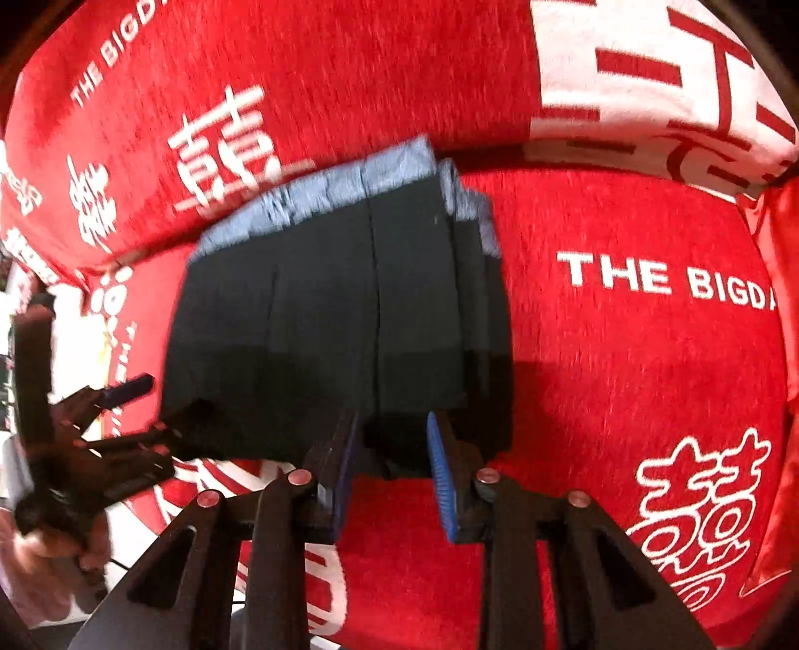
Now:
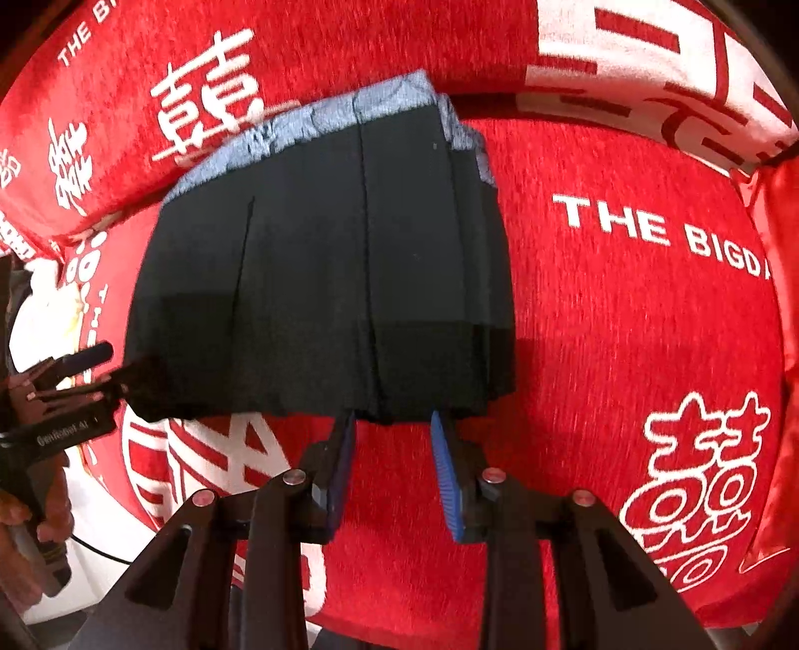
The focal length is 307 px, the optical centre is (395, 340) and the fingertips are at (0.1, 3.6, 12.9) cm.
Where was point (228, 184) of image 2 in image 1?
[251, 247]
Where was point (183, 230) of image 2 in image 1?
[211, 287]
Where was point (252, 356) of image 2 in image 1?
[280, 402]
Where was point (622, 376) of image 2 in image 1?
[617, 428]
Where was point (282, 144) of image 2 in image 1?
[301, 215]
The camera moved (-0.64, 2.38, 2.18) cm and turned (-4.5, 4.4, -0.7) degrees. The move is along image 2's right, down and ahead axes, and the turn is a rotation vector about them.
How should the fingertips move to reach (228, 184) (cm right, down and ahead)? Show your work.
In image 1: (251, 247)
Lens distortion: too large to triangulate
Depth by eye: about 16.9 cm
Right of the camera: about -11.5 cm
Down from the camera: about -10.7 cm
Offset = (right, down, depth) - fingertips = (-11.5, -10.7, 16.9) - (0.1, 3.6, 12.9) = (-11.6, -14.3, 4.0) cm
Would closing now pinch that exact spot? no
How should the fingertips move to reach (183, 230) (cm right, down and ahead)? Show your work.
In image 1: (211, 287)
Lens distortion: too large to triangulate
Depth by eye: about 17.1 cm
Right of the camera: about -15.2 cm
Down from the camera: about -7.9 cm
Offset = (right, down, depth) - fingertips = (-15.2, -7.9, 17.1) - (0.1, 3.6, 12.9) = (-15.3, -11.5, 4.2) cm
Would closing now pinch that exact spot? no
